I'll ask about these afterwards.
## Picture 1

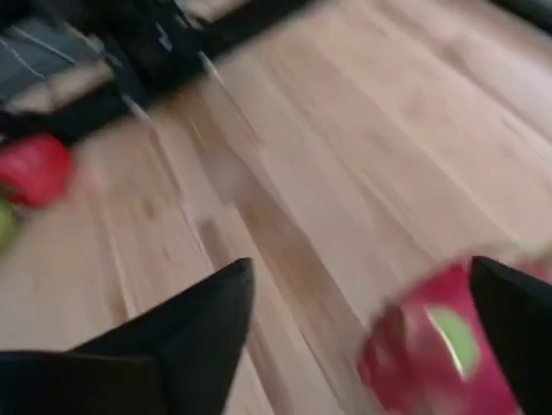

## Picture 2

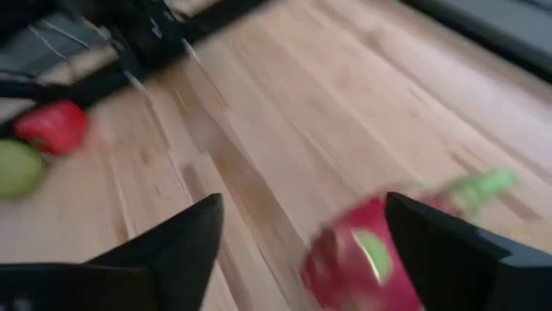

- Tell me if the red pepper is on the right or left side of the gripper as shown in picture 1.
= left
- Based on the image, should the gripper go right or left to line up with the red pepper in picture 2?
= left
